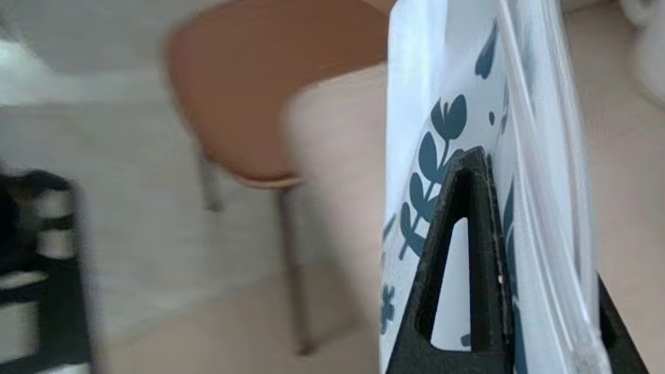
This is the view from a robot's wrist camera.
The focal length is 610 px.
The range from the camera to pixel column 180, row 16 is 186.2 cm.
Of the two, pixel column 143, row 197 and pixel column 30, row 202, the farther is pixel column 143, row 197.
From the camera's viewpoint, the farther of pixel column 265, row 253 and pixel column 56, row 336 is pixel column 265, row 253.
